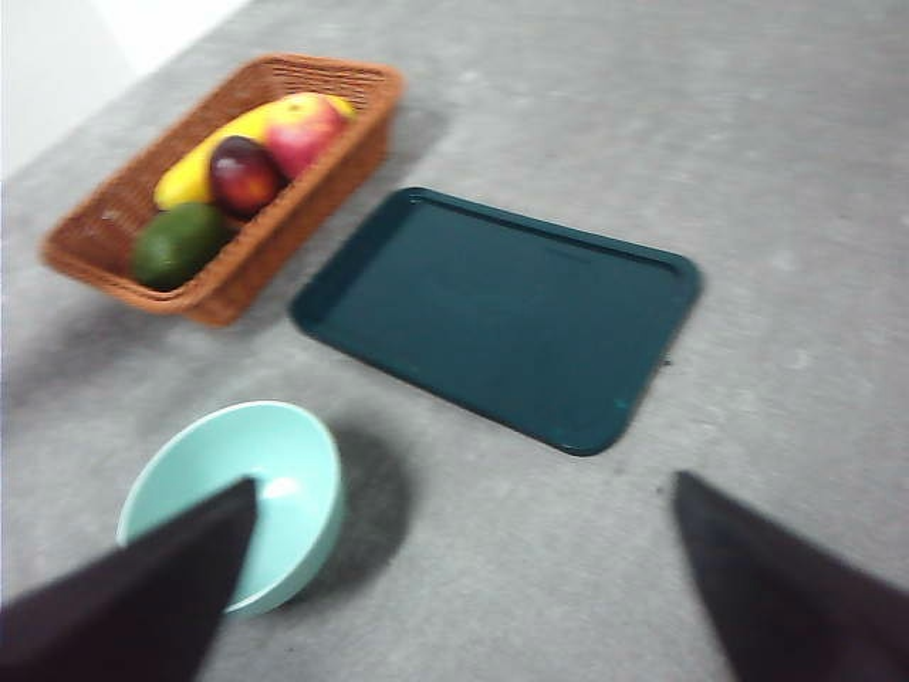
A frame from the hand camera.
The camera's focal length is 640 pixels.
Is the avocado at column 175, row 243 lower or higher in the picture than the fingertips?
Higher.
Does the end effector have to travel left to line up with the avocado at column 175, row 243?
Yes.
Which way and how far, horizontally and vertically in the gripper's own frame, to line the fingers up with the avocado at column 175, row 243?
Left: 218 mm; down: 36 mm.
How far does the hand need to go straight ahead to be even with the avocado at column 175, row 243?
373 mm.
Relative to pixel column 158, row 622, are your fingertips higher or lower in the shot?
Higher.
